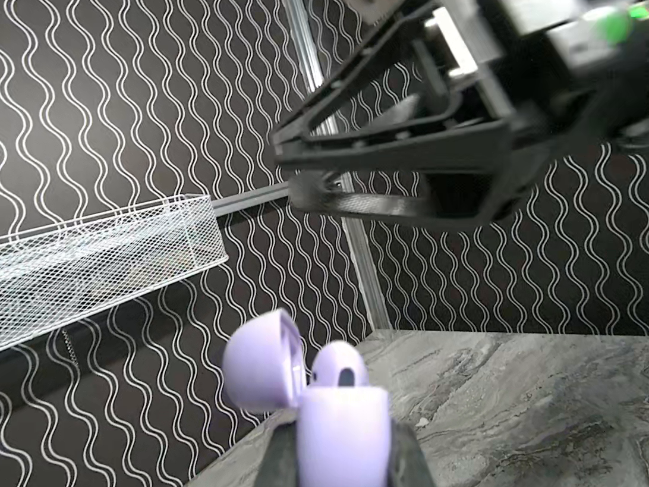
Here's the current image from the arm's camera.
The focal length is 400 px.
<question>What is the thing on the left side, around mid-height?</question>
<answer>It's a white wire mesh basket mounted against the patterned wall.</answer>
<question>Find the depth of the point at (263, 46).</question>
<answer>95.7 cm</answer>
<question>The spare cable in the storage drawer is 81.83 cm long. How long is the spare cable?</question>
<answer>81.83 cm</answer>
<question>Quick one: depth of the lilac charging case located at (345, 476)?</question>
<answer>7.7 cm</answer>
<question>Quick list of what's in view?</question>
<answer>Earbud case, black gripper, white mesh basket, marbled surface, wavy-patterned wall panels</answer>
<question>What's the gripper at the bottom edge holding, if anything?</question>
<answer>It looks to be holding an open lilac earbud case between its dark fingers.</answer>
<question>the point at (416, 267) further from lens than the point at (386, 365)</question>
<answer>yes</answer>
